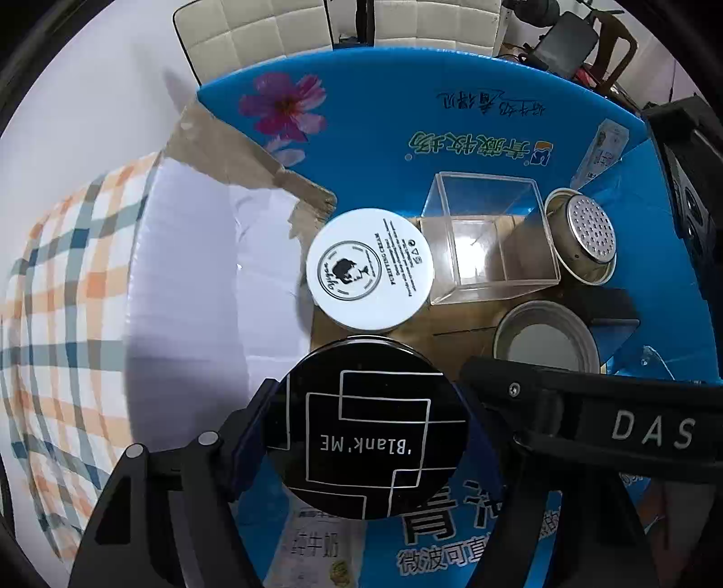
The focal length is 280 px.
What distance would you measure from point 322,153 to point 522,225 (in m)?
0.13

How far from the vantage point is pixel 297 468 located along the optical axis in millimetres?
86

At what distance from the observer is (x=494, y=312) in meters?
0.16

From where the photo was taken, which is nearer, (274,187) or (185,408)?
(185,408)

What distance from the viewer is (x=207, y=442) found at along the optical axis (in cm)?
6.8

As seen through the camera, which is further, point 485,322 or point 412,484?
point 485,322

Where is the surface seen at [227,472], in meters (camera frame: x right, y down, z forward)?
(-0.038, 0.046, 0.062)

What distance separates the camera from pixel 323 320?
15.8 centimetres

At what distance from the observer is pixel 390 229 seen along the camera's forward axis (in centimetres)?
13.0

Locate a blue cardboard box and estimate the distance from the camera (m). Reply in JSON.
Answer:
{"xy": [452, 104], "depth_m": 0.106}

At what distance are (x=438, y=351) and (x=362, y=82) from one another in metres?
0.15

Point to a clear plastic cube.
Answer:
[488, 235]

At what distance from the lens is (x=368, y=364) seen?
89mm

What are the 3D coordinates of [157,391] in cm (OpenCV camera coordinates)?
(-7.0, 2.8, 7.3)

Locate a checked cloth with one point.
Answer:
[63,281]

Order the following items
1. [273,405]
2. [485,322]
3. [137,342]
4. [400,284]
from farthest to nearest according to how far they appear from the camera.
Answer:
1. [485,322]
2. [400,284]
3. [273,405]
4. [137,342]

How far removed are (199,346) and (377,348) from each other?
2.79 inches

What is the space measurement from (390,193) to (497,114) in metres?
0.08

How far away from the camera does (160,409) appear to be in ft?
0.24

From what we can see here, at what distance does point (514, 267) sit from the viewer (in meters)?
0.16

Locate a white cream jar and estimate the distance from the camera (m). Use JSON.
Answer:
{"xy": [368, 267], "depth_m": 0.127}
